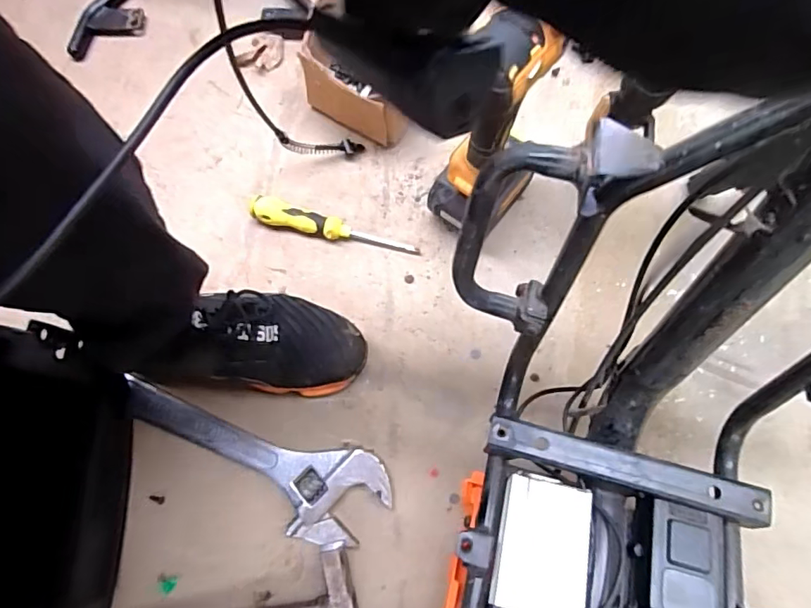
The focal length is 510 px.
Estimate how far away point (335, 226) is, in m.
0.587
